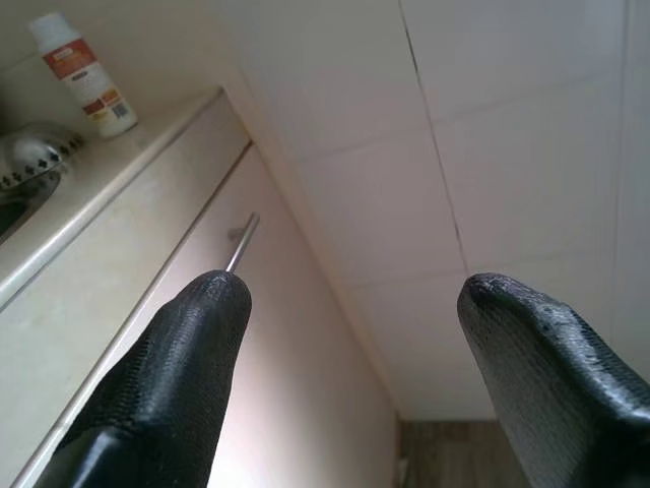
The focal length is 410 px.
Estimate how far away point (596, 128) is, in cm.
45.4
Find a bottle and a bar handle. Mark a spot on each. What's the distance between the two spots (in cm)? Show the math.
Bottle: at (78, 72), depth ≈ 45.1 cm
Bar handle: at (241, 241), depth ≈ 44.1 cm
Offset in the image plane ≈ 26.0 cm
Depth offset = 45.1 - 44.1 = 1.0 cm
Straight-line distance = sqrt(offset in the image plane^2 + depth offset^2) = sqrt(26.0^2 + 1.0^2) = 26.0 cm
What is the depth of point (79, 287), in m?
0.285
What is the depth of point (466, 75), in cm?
44.2
